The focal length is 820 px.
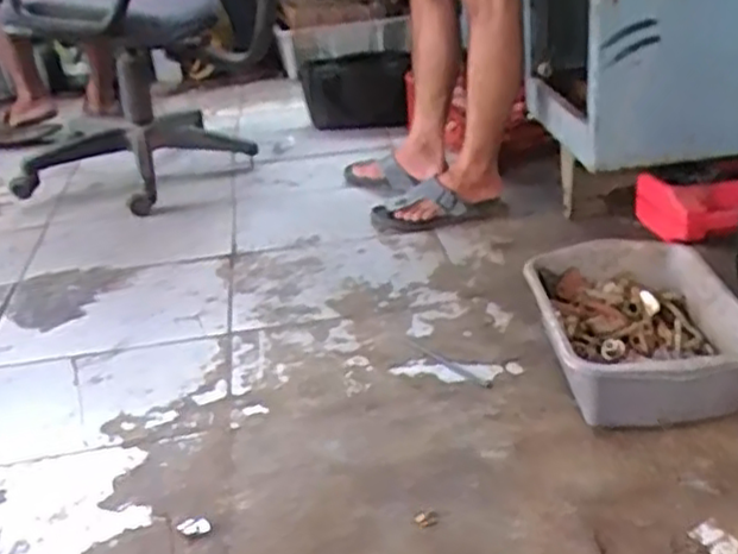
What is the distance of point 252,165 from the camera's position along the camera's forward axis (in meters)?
1.656

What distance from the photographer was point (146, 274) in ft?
4.565

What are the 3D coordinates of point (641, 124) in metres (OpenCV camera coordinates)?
(0.395, -0.222, 1.177)

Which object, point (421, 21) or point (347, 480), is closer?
point (347, 480)

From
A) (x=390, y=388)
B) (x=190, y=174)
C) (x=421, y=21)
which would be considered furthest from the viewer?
(x=190, y=174)

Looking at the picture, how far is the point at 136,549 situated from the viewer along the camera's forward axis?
0.935 meters

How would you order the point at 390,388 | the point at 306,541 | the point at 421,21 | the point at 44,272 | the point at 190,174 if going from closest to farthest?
1. the point at 306,541
2. the point at 390,388
3. the point at 421,21
4. the point at 44,272
5. the point at 190,174

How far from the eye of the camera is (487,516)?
91.6cm

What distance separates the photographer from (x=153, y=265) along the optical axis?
55.53 inches

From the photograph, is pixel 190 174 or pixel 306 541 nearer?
pixel 306 541

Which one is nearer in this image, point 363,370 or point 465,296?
point 363,370

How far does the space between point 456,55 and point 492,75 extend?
0.116 metres

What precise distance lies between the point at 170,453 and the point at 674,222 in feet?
2.785

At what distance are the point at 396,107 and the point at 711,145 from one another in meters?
0.749

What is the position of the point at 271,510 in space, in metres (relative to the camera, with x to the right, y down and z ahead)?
(-0.111, 0.268, 0.952)

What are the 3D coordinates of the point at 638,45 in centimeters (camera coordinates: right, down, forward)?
(36.6, -31.4, 110.0)

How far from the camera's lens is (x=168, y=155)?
1.638m

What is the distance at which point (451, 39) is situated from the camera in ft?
4.427

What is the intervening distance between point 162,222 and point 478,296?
0.601 m

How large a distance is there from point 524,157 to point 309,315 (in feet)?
1.848

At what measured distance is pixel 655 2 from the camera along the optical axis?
106.3cm

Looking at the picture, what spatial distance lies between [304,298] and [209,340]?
167 millimetres

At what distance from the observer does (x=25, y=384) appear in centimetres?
119.2
